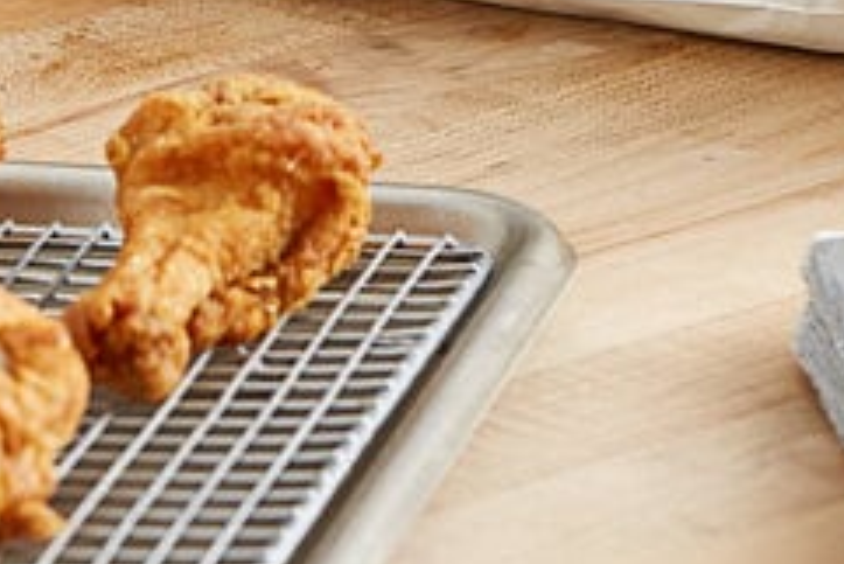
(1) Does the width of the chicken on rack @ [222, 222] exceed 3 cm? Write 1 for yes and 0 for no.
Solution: 1
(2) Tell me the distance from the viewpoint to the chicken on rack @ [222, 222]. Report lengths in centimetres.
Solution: 92.6
